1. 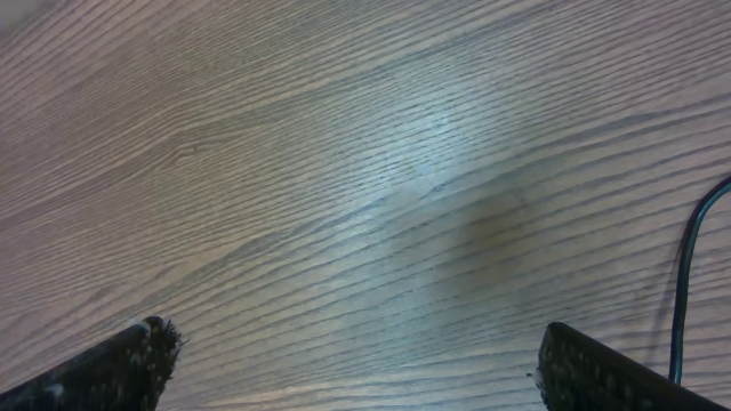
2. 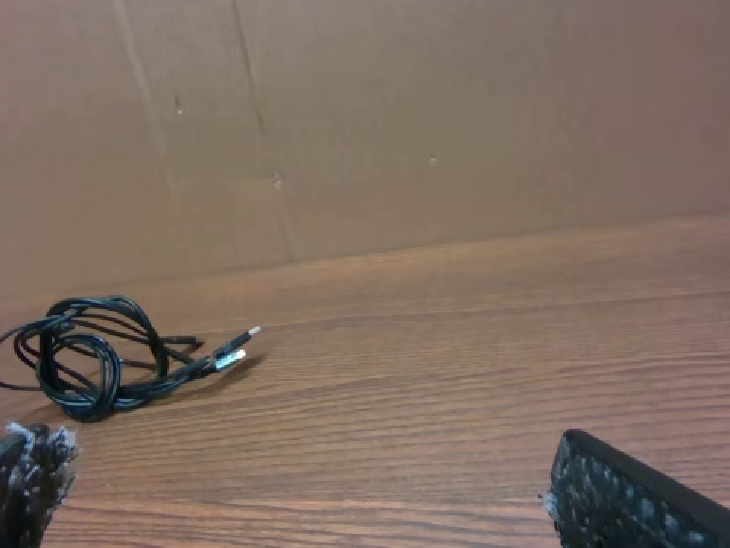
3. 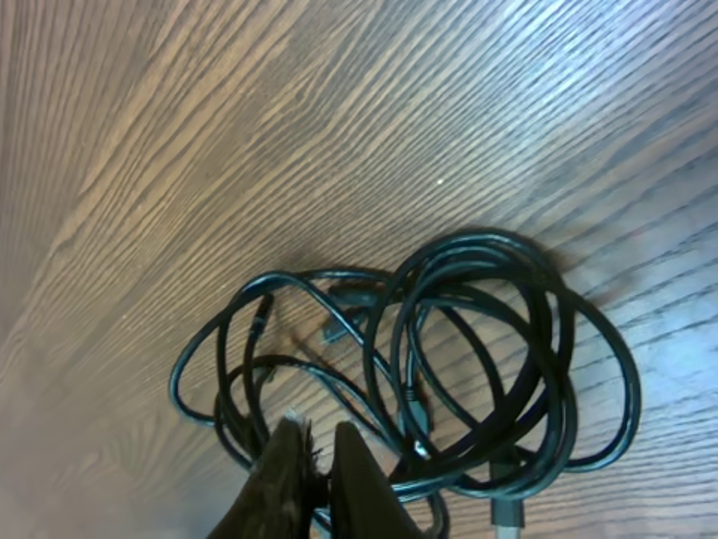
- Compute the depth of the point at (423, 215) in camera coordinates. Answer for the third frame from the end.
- Approximately 25 cm
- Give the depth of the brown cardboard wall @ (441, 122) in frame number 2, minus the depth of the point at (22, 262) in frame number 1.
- 21 cm
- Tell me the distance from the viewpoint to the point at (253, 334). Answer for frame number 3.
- Approximately 29 cm
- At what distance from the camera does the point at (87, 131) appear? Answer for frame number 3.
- Approximately 30 cm
